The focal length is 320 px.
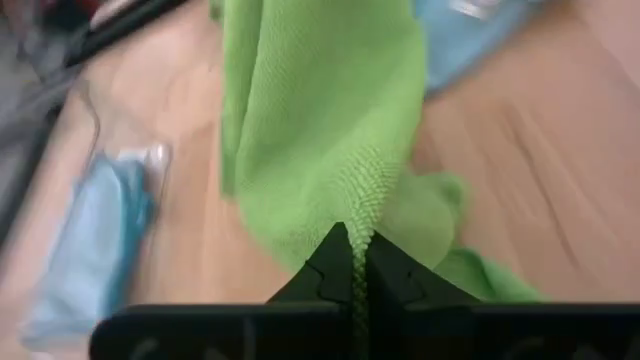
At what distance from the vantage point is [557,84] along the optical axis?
21.4 centimetres

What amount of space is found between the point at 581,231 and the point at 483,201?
2.02 inches

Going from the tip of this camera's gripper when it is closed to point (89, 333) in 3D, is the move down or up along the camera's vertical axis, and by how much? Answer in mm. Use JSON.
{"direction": "down", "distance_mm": 107}

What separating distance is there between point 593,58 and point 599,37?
0.70 inches

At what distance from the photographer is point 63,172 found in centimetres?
45.6

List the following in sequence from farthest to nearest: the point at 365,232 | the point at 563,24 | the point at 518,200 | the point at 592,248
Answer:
the point at 563,24 > the point at 518,200 > the point at 592,248 > the point at 365,232

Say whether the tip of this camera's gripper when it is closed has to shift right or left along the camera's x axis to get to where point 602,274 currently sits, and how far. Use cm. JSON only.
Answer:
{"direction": "right", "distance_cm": 13.3}

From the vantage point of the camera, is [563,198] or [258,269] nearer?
[563,198]

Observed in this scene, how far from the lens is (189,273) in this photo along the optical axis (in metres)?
0.280

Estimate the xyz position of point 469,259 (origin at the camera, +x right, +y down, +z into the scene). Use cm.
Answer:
(8.5, 4.5, 18.7)

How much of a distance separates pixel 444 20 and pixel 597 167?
0.151m

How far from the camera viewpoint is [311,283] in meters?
0.065

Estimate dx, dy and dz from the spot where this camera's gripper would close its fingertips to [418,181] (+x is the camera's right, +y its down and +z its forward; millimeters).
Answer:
(54, -20, 107)

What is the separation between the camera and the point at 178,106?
401 mm

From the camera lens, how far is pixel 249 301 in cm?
24.4

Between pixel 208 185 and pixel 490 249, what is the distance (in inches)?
9.81

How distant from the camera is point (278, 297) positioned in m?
0.060

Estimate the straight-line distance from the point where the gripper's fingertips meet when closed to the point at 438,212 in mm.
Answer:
99

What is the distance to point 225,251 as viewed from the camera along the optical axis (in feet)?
0.897

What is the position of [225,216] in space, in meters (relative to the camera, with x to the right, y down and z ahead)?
(-0.087, 0.030, 0.290)

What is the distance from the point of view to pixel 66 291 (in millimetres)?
291

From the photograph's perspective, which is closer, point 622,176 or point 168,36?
point 622,176

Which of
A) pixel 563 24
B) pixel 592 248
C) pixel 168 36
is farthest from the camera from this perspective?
pixel 168 36

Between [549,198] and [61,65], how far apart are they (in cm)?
77.9

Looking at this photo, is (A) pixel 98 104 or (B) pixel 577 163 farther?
(A) pixel 98 104

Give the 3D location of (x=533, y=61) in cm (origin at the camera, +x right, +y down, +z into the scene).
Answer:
(15.0, -8.6, 22.8)

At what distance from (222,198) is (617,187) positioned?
0.285 meters
